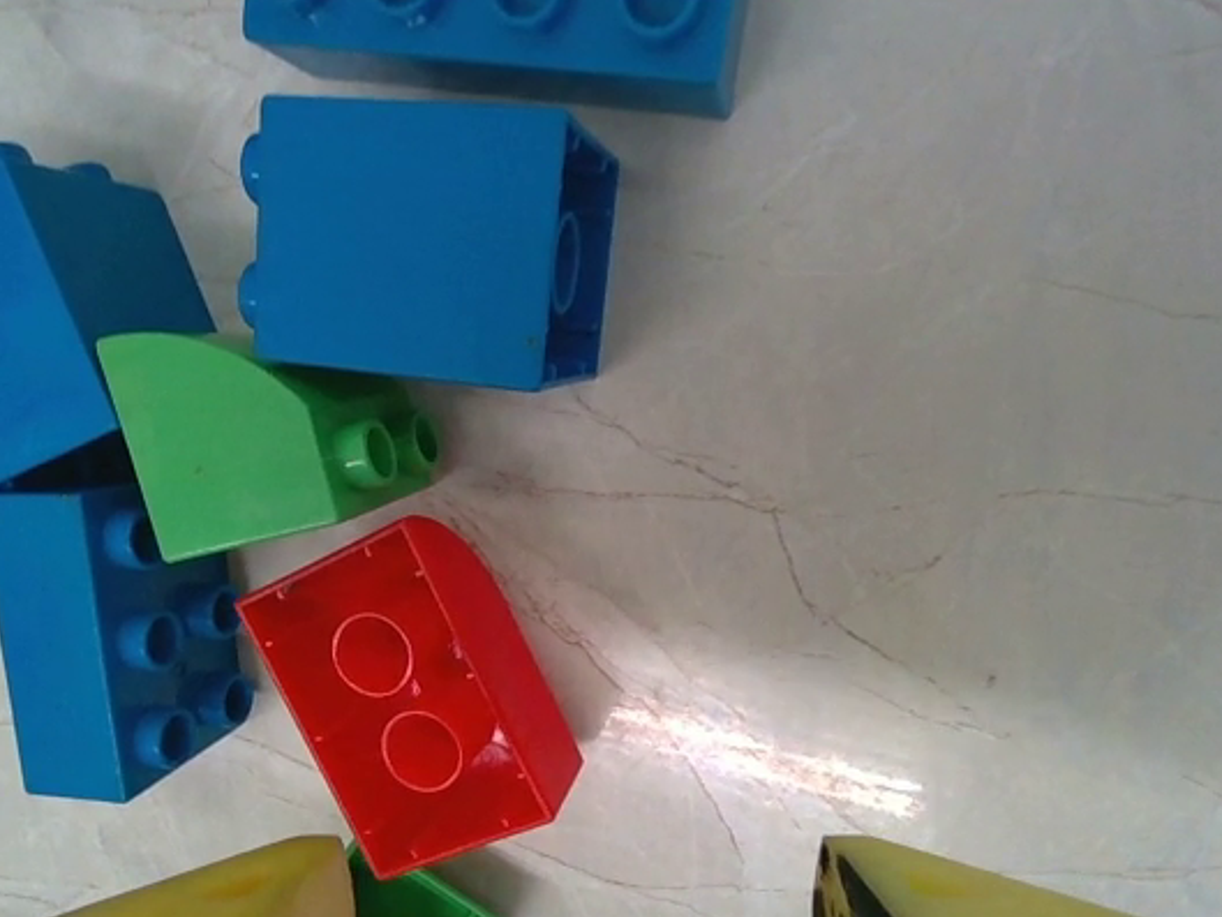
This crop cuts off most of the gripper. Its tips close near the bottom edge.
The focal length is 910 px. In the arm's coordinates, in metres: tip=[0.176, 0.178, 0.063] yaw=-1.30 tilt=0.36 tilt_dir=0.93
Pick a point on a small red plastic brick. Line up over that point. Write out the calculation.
Small red plastic brick: at (410, 694)
Spot straight below the gripper: (657, 700)
Offset right in the picture ≈ -0.034 m
Offset up in the picture ≈ 0.005 m
Picture right, in the arm's axes = (cos(yaw), sin(yaw)) = (cos(-1.30), sin(-1.30)) = (0.267, -0.964)
Picture up, in the arm's axes = (-sin(yaw), cos(yaw)) = (0.964, 0.267)
Move = offset right × picture right + offset up × picture up = -0.034 × (0.267, -0.964) + 0.005 × (0.964, 0.267) = (-0.004, 0.034) m
New position = tip + move = (0.176, 0.178) + (-0.004, 0.034) = (0.172, 0.212) m
Distance to move = √((-0.004)² + 0.034²) = 0.034 m
Lined up before moving (within 0.02 m)? 0.034 ≥ 0.02, so no
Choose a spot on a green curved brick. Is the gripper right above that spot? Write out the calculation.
Green curved brick: at (255, 440)
Spot straight below the gripper: (657, 700)
Offset right in the picture ≈ -0.049 m
Offset up in the picture ≈ 0.044 m
Picture right, in the arm's axes = (cos(yaw), sin(yaw)) = (cos(-1.30), sin(-1.30)) = (0.267, -0.964)
Picture up, in the arm's axes = (-sin(yaw), cos(yaw)) = (0.964, 0.267)
Move = offset right × picture right + offset up × picture up = -0.049 × (0.267, -0.964) + 0.044 × (0.964, 0.267) = (0.029, 0.059) m
New position = tip + move = (0.176, 0.178) + (0.029, 0.059) = (0.205, 0.237) m
Distance to move = √(0.029² + 0.059²) = 0.066 m
Lined up (within 0.02 m)? 0.066 ≥ 0.02, so no
